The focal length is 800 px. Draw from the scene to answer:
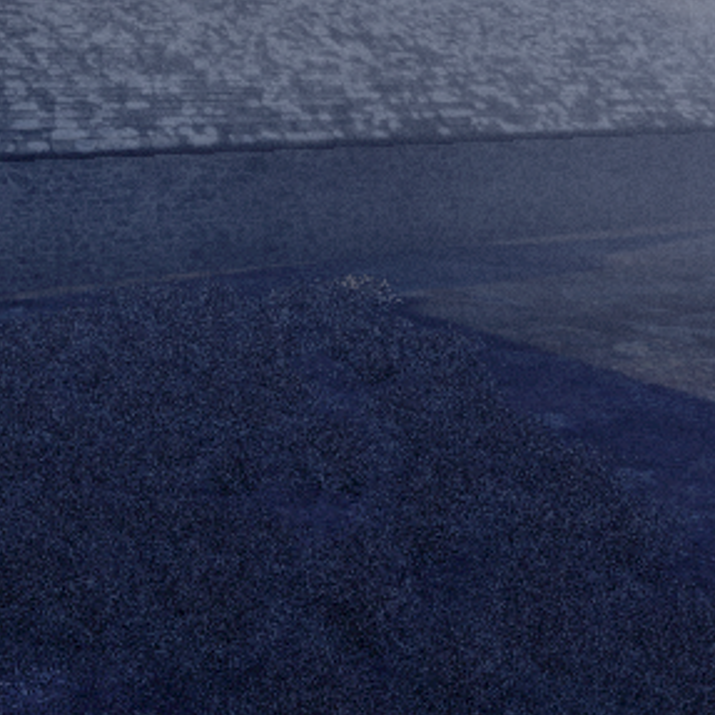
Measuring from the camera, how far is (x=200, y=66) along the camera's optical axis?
19.1 meters

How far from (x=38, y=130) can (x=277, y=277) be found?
6.06m

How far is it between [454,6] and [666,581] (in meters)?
23.3

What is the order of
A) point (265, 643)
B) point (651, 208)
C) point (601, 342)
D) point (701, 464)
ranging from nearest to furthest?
point (265, 643)
point (701, 464)
point (601, 342)
point (651, 208)

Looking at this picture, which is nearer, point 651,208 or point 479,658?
point 479,658

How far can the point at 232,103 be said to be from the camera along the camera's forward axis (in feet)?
61.8

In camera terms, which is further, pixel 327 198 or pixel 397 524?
pixel 327 198

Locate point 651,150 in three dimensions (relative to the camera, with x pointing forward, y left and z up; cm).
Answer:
(2595, -840, 614)

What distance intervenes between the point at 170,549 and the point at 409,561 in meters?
1.71

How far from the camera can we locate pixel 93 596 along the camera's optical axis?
4.89 meters

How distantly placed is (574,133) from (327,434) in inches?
722

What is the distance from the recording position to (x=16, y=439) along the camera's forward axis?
7105 mm

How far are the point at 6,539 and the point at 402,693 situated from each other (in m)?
3.21

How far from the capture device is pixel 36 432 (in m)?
7.80

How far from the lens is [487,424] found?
8374 millimetres

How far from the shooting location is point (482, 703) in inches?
178

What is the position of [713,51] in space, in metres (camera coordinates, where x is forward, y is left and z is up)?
(29.87, -11.57, 10.32)

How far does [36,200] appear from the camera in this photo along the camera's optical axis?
629 inches

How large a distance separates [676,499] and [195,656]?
496 cm

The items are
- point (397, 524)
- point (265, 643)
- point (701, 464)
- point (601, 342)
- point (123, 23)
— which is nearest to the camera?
point (265, 643)

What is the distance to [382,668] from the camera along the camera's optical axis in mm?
4890

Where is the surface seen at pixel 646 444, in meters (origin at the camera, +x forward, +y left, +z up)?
(9.07, -2.90, -0.92)

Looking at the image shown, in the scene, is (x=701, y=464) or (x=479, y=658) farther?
(x=701, y=464)
